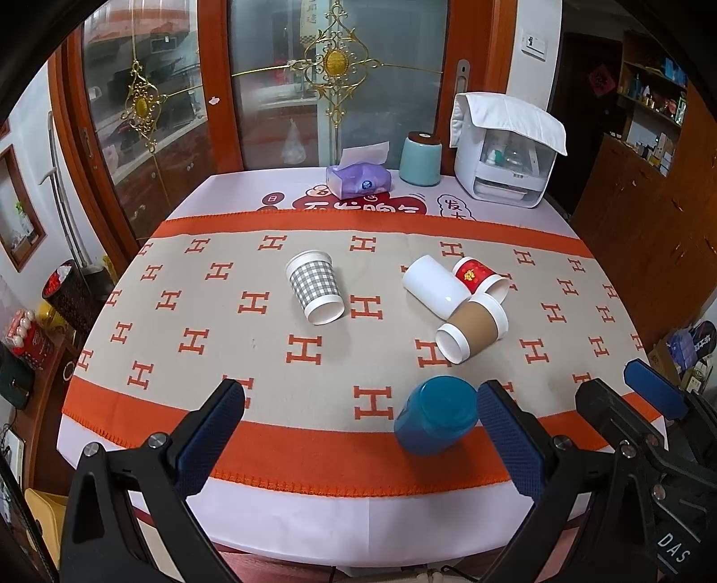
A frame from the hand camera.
[request] Measured from the camera, is the point at (x=298, y=350) farther than the point at (x=386, y=164)? Reply YES or NO.
[reply] NO.
[request] Measured from the camera, is the point at (x=520, y=114) farther than the point at (x=402, y=509)? Reply YES or NO.
[reply] YES.
[request] Measured from the camera, is the point at (x=245, y=376) farther than the point at (x=345, y=518)? Reply YES or NO.
[reply] YES.
